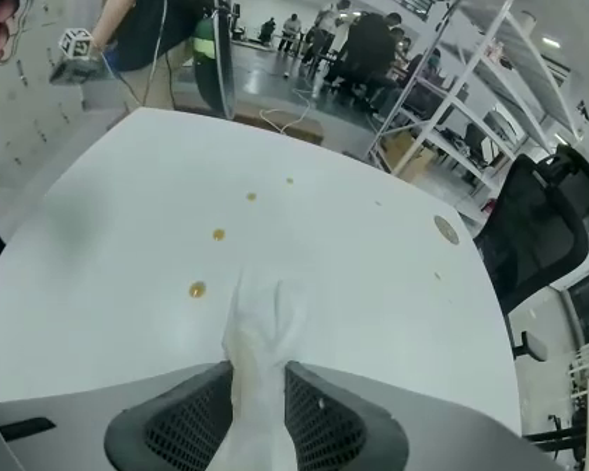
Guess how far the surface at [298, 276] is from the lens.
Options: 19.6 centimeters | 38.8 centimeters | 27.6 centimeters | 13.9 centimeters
13.9 centimeters
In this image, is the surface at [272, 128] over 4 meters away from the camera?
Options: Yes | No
No
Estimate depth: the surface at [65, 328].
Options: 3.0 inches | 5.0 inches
3.0 inches
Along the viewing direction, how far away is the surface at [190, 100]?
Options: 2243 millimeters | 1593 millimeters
1593 millimeters
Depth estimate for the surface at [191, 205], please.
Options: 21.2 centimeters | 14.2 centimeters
14.2 centimeters
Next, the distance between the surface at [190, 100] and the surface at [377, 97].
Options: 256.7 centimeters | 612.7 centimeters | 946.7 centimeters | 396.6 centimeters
256.7 centimeters
